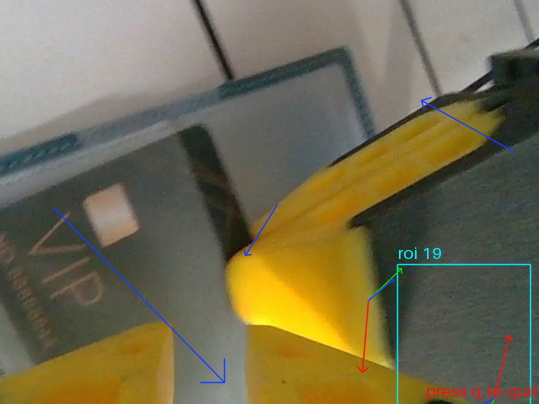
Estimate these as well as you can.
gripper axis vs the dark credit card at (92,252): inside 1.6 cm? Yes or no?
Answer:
No.
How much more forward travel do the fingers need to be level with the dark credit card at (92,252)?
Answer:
2.0 cm.
